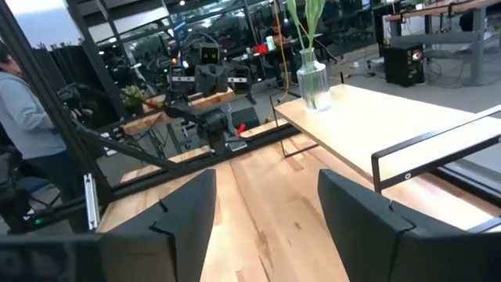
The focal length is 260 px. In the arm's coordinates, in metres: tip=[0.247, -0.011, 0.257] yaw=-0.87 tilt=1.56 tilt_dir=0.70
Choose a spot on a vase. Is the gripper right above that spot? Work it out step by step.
Vase: pixel (314, 82)
Where the gripper would land: below the picture
Error right in the picture ≈ 0.108 m
Error up in the picture ≈ 0.426 m
Picture right, in the arm's axes = (cos(yaw), sin(yaw)) = (cos(-0.87), sin(-0.87)) = (0.645, -0.764)
Picture up, in the arm's axes = (-sin(yaw), cos(yaw)) = (0.764, 0.645)
Move = error right · picture right + error up · picture up = 0.108 · (0.645, -0.764) + 0.426 · (0.764, 0.645) = (0.395, 0.192) m
Target = tip + move = (0.247, -0.011) + (0.395, 0.192) = (0.642, 0.181) m
Distance to move = √(0.395² + 0.192²) = 0.439 m
Lined up (within 0.02 m)? 0.439 ≥ 0.02, so no
